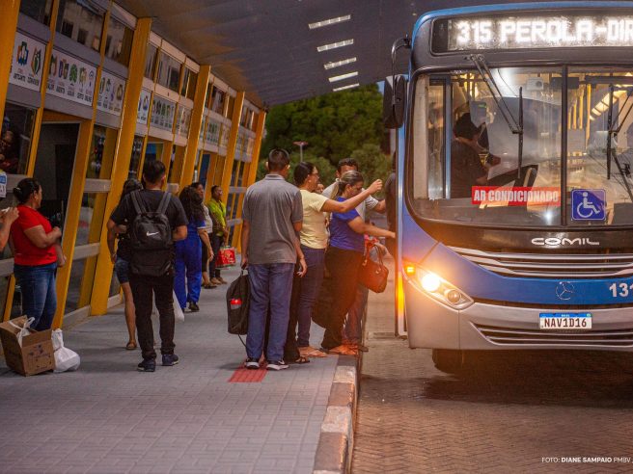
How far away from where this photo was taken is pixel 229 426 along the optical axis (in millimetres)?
7054

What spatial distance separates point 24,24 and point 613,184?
549 cm

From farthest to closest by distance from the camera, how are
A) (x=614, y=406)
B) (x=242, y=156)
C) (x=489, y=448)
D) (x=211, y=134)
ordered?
(x=242, y=156), (x=211, y=134), (x=614, y=406), (x=489, y=448)

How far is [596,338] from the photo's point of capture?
8415 mm

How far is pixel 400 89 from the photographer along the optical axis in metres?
9.15

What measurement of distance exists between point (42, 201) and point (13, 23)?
3.49 meters

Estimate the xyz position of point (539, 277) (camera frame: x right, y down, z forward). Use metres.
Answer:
(1.78, 0.33, 8.49)

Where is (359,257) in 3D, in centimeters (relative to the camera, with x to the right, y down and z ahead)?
(42, 20, 1048)

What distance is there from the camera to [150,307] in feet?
31.3

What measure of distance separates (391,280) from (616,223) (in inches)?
490

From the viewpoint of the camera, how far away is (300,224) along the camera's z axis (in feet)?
31.2

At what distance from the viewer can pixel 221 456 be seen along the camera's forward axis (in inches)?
244

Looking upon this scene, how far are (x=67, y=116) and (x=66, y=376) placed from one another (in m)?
4.06

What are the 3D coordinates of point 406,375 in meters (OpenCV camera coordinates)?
(0.87, 1.34, 10.31)

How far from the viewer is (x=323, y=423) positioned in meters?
7.02

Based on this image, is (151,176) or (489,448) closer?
(489,448)

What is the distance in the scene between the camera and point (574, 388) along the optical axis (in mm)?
9492

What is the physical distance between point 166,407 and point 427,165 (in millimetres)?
3038

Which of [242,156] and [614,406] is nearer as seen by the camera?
[614,406]

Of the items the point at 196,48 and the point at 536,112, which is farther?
the point at 196,48

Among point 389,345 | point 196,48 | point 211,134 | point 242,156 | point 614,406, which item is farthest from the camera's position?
point 242,156

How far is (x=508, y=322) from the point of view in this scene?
8521 millimetres

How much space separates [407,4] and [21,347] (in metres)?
11.4
